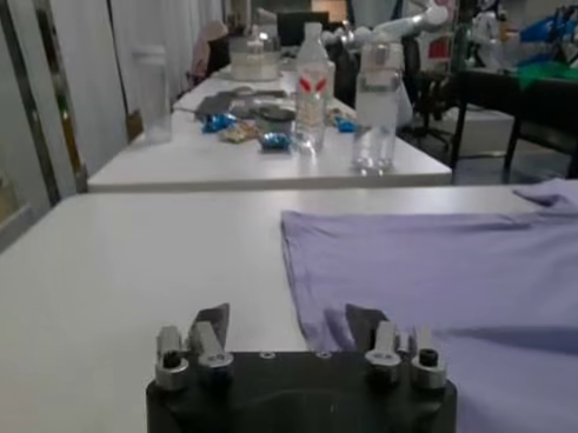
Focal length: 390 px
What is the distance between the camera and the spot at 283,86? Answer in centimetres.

Roughly 182.8 centimetres.

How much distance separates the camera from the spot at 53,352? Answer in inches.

The spot at 53,352 sits about 10.4 inches away.

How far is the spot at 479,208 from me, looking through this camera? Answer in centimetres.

It's about 50.9 centimetres away.

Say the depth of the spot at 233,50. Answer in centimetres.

Depth: 201.4 centimetres.

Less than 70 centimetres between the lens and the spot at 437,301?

yep

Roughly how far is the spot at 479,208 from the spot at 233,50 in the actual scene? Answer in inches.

About 71.3 inches.

